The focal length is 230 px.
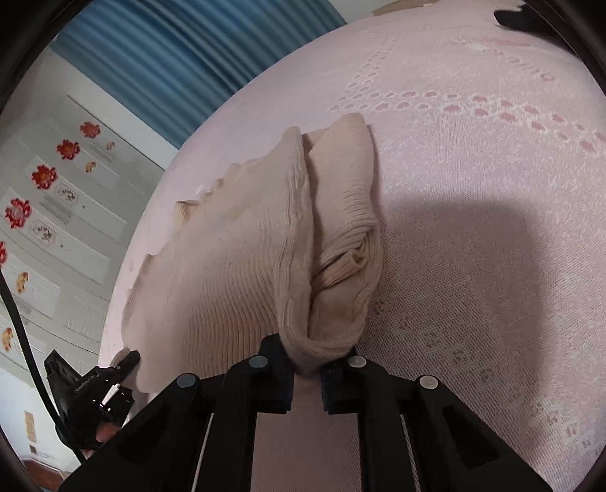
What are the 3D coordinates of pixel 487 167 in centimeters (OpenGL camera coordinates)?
(11.1, 5.6, -10.5)

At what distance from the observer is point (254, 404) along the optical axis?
6.5cm

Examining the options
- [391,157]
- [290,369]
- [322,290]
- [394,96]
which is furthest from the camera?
[394,96]

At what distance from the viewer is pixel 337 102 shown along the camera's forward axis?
25.1 centimetres

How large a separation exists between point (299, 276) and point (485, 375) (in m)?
0.104

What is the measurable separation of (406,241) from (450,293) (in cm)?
3.9

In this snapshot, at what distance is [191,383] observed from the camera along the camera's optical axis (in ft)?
0.221

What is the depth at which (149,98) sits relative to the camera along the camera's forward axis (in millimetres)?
1346

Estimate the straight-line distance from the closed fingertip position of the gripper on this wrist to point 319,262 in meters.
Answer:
0.035

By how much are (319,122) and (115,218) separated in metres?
1.961

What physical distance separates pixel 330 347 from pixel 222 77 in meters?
2.099

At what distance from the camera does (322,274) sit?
0.425ft

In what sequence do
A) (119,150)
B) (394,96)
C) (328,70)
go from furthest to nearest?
(119,150) → (328,70) → (394,96)

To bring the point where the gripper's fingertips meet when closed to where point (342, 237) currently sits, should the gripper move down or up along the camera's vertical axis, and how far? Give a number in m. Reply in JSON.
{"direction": "up", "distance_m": 0.049}

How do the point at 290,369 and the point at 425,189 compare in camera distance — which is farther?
the point at 425,189

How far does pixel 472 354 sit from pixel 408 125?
176 mm

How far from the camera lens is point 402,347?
0.097m

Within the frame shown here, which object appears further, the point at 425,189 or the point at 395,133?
the point at 395,133

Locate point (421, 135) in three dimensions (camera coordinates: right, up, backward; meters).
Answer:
(0.088, 0.095, -0.148)

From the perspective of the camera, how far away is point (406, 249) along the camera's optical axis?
4.65 inches

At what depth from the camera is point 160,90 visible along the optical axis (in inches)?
52.10

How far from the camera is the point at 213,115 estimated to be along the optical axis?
103.7cm

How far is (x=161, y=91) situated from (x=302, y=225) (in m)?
2.225

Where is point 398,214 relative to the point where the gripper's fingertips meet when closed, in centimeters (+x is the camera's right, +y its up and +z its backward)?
(5.3, 6.2, -0.1)

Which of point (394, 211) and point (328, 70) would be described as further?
point (328, 70)

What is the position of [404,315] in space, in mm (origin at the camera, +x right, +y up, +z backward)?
(46, -27, -103)

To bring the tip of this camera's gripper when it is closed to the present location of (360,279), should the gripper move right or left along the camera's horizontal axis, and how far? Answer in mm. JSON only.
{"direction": "right", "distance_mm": 27}
